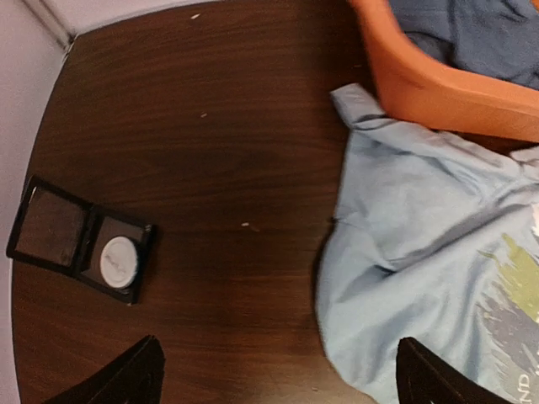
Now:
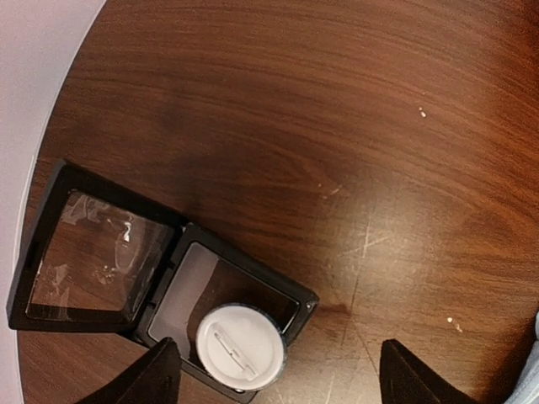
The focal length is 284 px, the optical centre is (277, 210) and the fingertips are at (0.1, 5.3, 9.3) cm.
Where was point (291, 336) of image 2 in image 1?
[142, 246]
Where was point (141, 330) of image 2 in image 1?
[76, 271]
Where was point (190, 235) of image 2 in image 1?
[94, 211]
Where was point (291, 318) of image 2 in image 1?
[141, 238]
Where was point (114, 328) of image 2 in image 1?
[61, 269]
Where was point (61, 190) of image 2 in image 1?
[31, 188]
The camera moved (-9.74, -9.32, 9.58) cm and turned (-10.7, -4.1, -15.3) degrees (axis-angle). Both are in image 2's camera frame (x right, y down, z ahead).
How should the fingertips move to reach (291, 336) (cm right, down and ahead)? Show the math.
Match in image 1: (142, 246)
Lens distortion: noticeable, but triangulation still works here
With the camera's turn undone = (142, 246) rotated by (10.7, 4.1, 15.3) degrees = (168, 160)
Parallax in y = 160 - 336 = -176 px
Pixels from centre = 160 - 210 = -50 px
Depth = (focal length * move down - pixels from centre * move ahead) / parallax = (284 * (-9.32) - (-50) * 9.58) / (-176) = (-2646.88 - (-479)) / (-176) = -2167.88 / (-176) = 12.3 cm
Right of the camera: about 0.7 cm
Down from the camera: about 5.8 cm
From the fingertips = (right, down, depth) - fingertips = (0.7, 5.8, 12.3) - (0.1, 5.3, 9.3) = (0.6, 0.5, 3.0) cm
Between the fingers? no
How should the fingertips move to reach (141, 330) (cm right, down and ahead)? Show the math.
Match in image 1: (76, 271)
Lens distortion: too large to triangulate
Depth: about 12.5 cm
Right of the camera: about -6.9 cm
Down from the camera: about 6.1 cm
From the fingertips = (right, down, depth) - fingertips = (-6.9, 6.1, 12.5) - (0.1, 5.3, 9.3) = (-7.0, 0.8, 3.2) cm
Between the fingers? no
